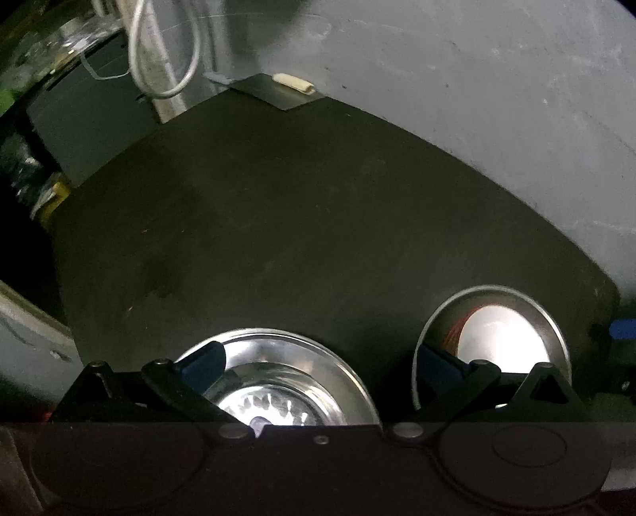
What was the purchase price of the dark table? The photo cannot show that.
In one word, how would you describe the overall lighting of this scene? Dim
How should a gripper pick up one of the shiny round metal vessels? It should grasp the rim gently and keep the vessel level while lifting.
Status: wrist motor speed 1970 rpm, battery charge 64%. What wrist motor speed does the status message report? 1970 rpm
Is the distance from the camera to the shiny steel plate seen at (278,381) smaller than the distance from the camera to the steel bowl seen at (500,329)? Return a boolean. false
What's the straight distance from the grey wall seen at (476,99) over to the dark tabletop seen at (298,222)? 24.7cm
